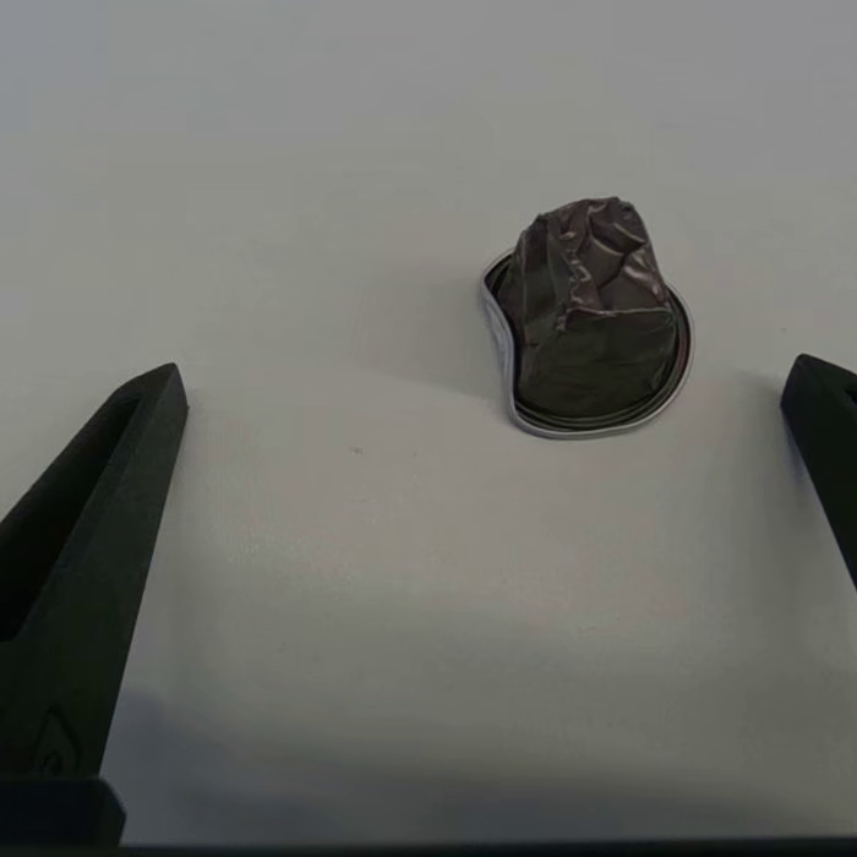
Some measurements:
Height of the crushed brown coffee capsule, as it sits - 1.2 inches
